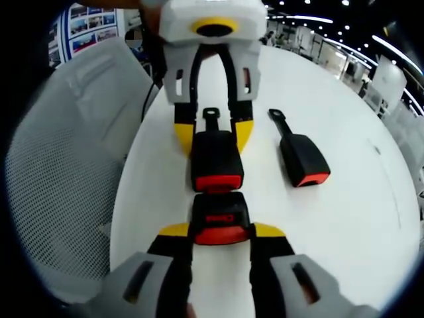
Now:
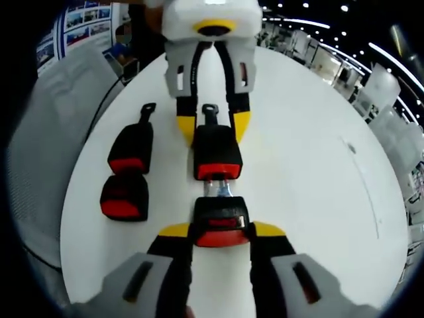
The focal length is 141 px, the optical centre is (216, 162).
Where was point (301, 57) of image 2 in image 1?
[307, 53]
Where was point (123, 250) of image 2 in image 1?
[229, 279]
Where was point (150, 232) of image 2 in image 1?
hidden
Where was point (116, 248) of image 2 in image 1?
[219, 279]
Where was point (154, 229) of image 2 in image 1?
hidden
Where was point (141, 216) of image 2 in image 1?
hidden
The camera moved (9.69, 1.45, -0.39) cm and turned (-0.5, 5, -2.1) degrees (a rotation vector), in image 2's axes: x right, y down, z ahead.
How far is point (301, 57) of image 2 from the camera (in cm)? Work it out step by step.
Same point in image 1: (307, 53)
Lens distortion: too large to triangulate
Depth by eye ≈ 326.4 cm
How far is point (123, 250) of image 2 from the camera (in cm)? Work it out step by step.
Same point in image 1: (229, 279)
Lens distortion: too large to triangulate
Depth by eye ≈ 10.0 cm
